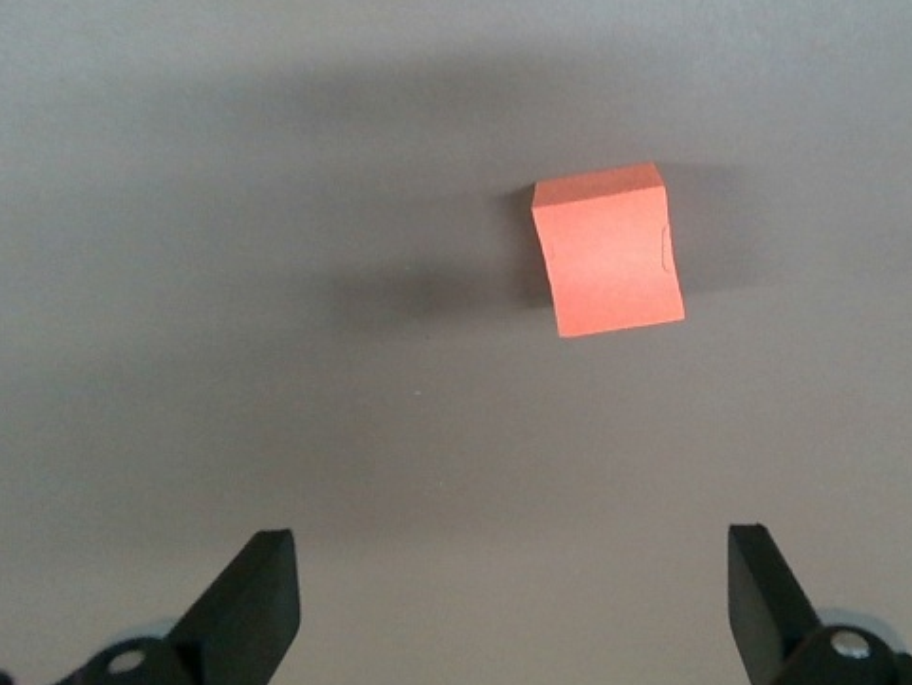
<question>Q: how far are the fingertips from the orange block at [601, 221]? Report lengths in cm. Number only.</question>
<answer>18.1</answer>
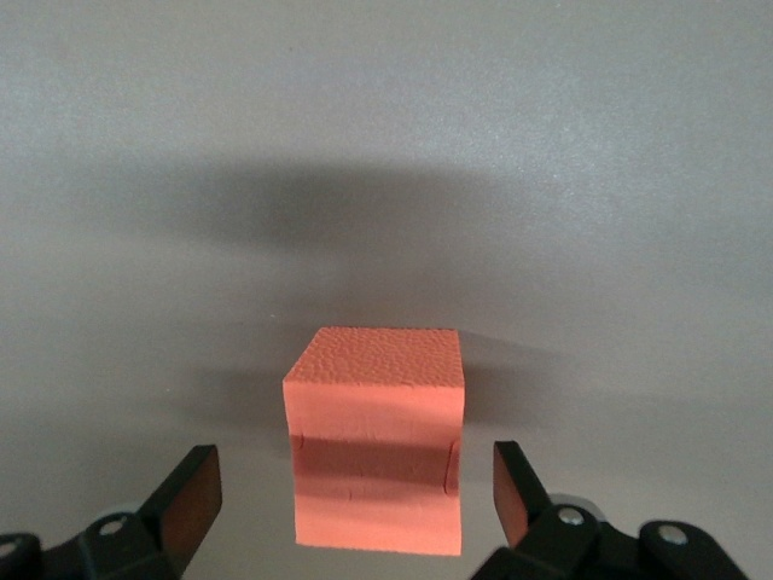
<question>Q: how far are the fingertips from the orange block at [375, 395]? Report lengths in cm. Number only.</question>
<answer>3.4</answer>
